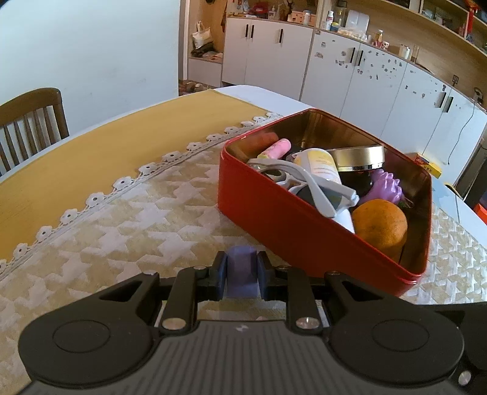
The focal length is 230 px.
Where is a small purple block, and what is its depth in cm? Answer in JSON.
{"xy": [242, 270], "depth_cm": 12.6}
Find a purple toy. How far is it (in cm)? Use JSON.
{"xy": [387, 185], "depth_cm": 19.0}
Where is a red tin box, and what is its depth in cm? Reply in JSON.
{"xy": [292, 234], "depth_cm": 15.9}
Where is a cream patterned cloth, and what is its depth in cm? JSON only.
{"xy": [128, 231], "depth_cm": 18.5}
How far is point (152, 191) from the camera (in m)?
0.224
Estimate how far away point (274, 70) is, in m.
1.932
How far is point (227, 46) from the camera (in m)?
2.060
